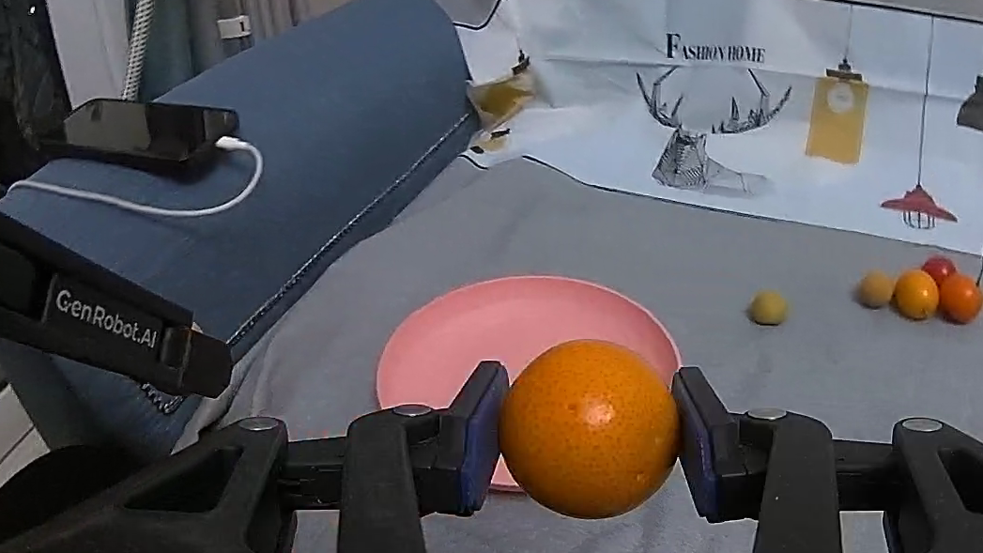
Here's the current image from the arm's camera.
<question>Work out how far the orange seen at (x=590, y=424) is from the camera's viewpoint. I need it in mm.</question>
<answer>117 millimeters</answer>
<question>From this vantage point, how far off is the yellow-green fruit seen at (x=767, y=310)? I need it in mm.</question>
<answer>526 millimeters</answer>
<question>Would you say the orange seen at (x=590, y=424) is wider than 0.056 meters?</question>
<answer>no</answer>
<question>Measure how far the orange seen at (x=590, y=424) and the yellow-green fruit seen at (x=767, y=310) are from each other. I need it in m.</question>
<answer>0.433 meters</answer>
